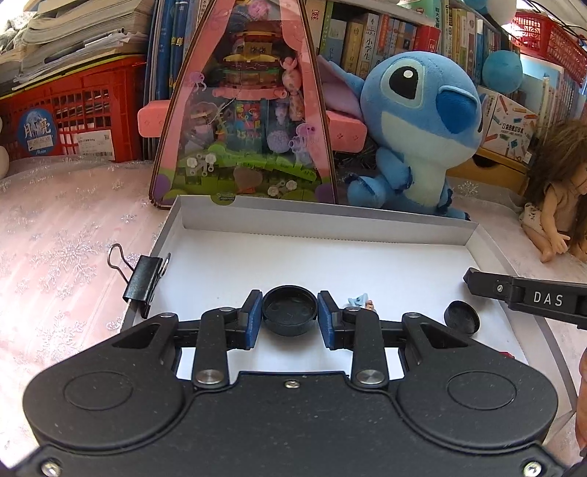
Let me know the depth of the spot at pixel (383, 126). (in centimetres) Close to 23.4 centimetres.
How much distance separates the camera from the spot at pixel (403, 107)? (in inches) The depth is 8.3 inches.
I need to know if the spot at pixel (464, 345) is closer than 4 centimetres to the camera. No.
